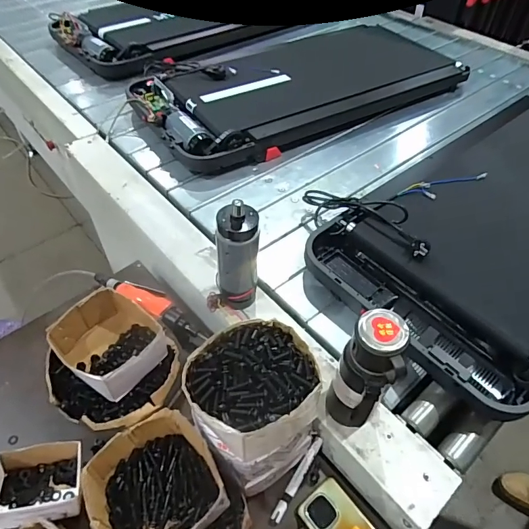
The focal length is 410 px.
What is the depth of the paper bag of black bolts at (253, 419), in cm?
58.6
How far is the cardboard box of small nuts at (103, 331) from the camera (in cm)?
69.3
